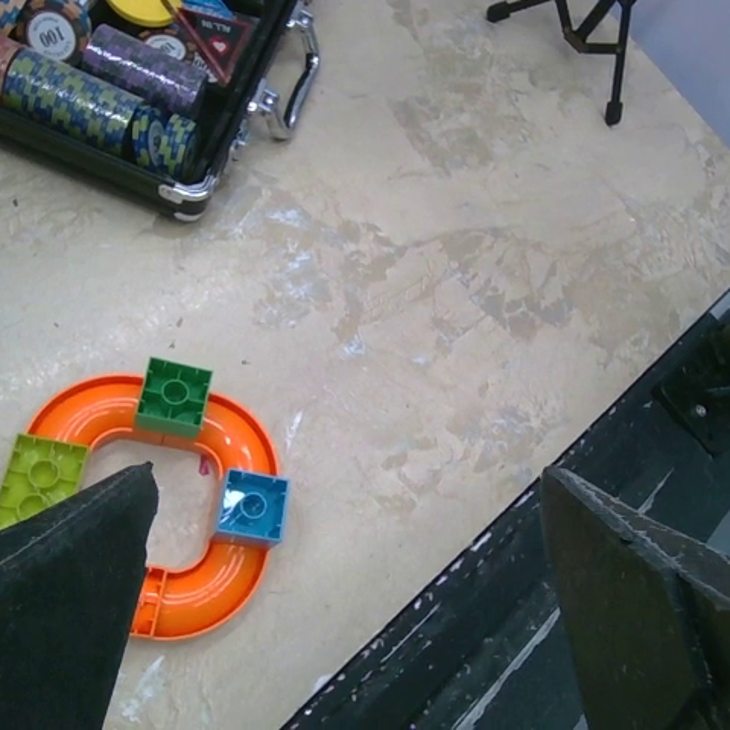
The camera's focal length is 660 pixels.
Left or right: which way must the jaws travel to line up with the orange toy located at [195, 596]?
For the orange toy located at [195, 596], it's left.

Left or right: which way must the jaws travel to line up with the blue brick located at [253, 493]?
For the blue brick located at [253, 493], it's left.

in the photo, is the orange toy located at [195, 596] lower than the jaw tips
Yes.

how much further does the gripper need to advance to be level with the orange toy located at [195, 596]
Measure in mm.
Still 46 mm.

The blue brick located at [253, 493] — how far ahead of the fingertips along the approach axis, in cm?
Roughly 8.8 cm.

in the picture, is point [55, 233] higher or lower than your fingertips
Point [55, 233] is higher in the picture.

